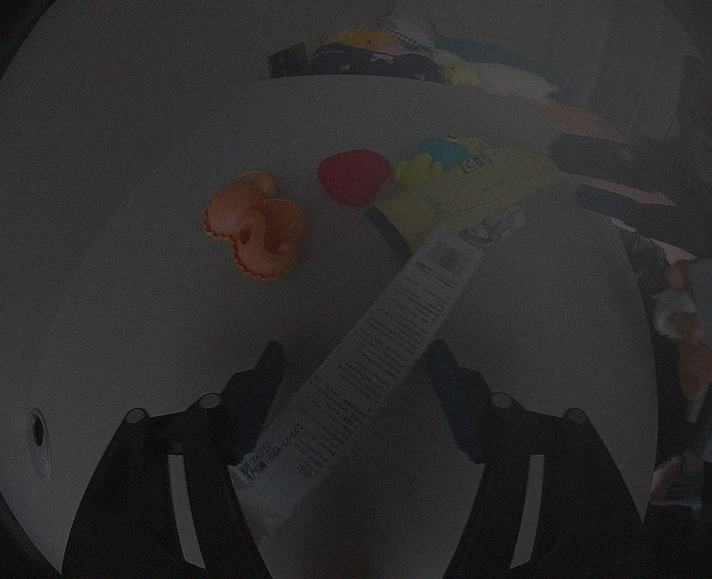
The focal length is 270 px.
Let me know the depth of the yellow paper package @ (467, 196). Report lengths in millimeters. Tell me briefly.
Close to 140mm.
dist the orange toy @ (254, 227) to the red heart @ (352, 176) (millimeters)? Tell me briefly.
roughly 68mm
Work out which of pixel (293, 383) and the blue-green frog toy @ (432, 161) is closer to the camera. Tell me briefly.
Should be pixel (293, 383).
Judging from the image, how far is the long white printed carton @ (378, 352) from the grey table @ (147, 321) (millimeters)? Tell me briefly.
It's about 142mm.
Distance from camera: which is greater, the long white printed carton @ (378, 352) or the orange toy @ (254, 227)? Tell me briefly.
I think the orange toy.
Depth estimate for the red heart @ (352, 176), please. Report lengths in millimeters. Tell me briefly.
About 160mm from the camera.
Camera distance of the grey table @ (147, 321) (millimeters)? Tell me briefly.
Estimated at 132mm.
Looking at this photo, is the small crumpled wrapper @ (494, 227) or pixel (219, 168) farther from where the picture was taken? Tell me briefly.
Pixel (219, 168) is deeper.
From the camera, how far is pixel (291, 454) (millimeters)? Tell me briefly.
Roughly 79mm from the viewpoint.
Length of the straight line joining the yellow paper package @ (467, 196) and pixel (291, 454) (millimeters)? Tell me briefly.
~150mm
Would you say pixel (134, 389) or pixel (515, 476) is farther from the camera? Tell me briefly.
I think pixel (134, 389).
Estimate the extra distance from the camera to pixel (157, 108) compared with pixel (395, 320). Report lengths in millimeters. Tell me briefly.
By about 97mm.
